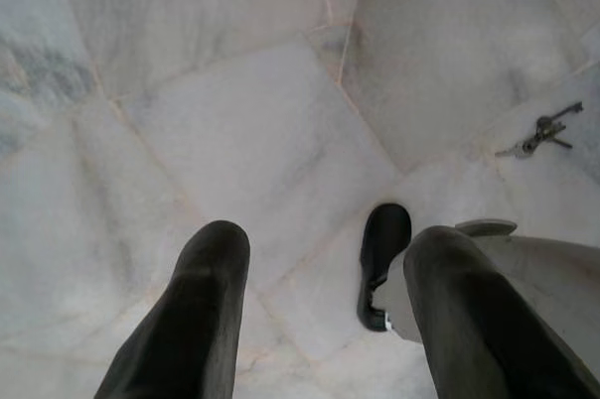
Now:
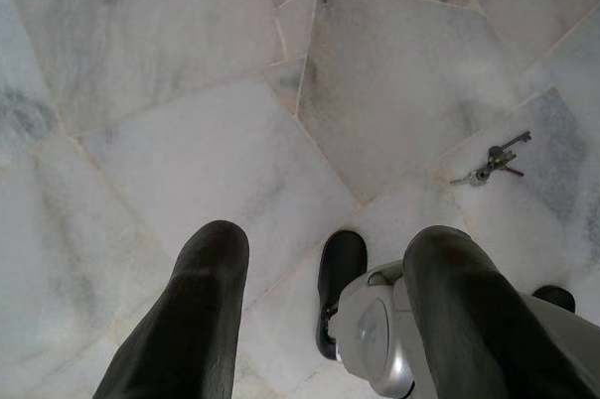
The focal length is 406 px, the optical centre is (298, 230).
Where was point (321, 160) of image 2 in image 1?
[363, 128]
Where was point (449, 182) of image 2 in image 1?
[494, 153]
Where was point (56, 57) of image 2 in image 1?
[95, 17]
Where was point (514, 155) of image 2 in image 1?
[563, 126]
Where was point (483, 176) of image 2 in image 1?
[530, 148]
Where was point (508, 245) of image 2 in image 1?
[551, 220]
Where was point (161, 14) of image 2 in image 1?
out of view
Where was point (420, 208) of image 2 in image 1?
[463, 180]
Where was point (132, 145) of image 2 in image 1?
[171, 109]
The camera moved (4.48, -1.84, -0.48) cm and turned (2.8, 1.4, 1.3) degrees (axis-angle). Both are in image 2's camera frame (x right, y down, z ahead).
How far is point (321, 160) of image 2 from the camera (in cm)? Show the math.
Match in image 1: (363, 128)
Lens distortion: small
Corrected for the turn = (363, 128) rotated by (-2.8, -1.4, -1.3) degrees = (350, 148)
Disparity in x = 350 - 321 = 29 px
Pixels from centre = 350 - 298 = 52 px
Depth = (focal length * move right - pixels from centre * move ahead) / disparity = (406 * 4.48 - 52 * (-0.48)) / 29 = (1818.88 - (-24.96)) / 29 = 1843.84 / 29 = 63.6 cm
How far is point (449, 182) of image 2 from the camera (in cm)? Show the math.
Match in image 1: (494, 153)
Lens distortion: small
Corrected for the turn = (494, 153) rotated by (-2.8, -1.4, -1.3) degrees = (479, 170)
Disparity in x = 479 - 449 = 30 px
Pixels from centre = 479 - 298 = 181 px
Depth = (focal length * move right - pixels from centre * move ahead) / disparity = (406 * 4.48 - 181 * (-0.48)) / 30 = (1818.88 - (-86.88)) / 30 = 1905.76 / 30 = 63.5 cm
